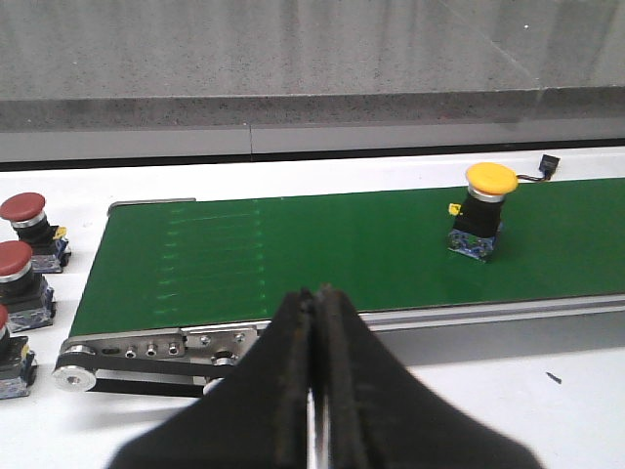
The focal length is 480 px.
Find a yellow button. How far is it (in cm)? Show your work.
Pixel: (491, 178)
Opposite edges: (467, 172), (516, 184)
Size in pixels = √((516 − 467)² + (184 − 172)²) = 50 px
True size ≈ 3.7 cm
Depth = focal length × true size / size in pixels = 480 × 3.7 / 50 = 35.5 cm
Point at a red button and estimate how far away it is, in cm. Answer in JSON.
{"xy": [24, 205], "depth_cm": 42.9}
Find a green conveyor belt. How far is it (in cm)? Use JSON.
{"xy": [181, 263], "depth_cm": 38.7}
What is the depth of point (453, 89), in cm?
60.3
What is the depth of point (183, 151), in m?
0.623
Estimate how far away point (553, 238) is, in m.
0.419
